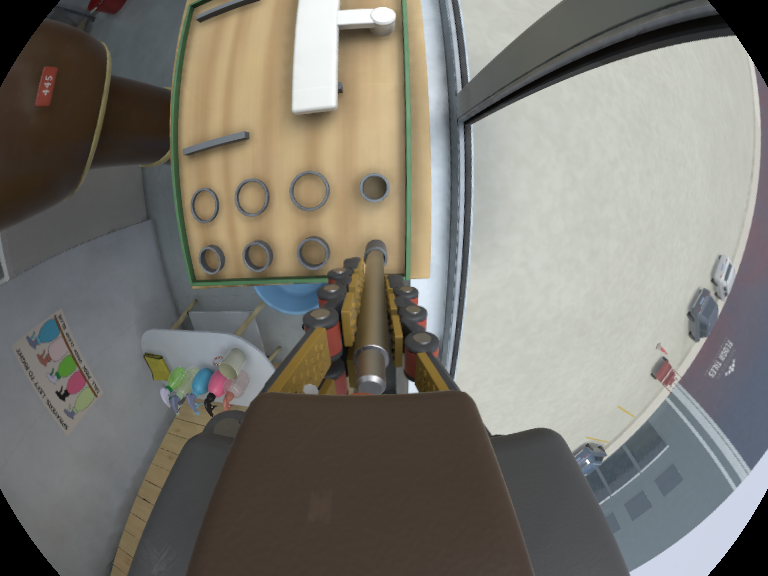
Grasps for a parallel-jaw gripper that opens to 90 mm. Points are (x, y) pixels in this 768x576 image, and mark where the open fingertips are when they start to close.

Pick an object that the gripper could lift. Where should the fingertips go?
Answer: [[197, 268], [235, 264]]

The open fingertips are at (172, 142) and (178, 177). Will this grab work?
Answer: No

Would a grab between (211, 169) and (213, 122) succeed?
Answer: Yes

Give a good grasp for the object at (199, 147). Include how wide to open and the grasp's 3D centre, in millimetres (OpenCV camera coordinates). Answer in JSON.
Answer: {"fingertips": [[215, 131], [216, 156]], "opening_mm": 31, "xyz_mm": [-190, -163, 221]}

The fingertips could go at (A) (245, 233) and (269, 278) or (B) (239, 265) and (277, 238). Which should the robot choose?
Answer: B

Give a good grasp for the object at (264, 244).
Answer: [[240, 262], [280, 247]]

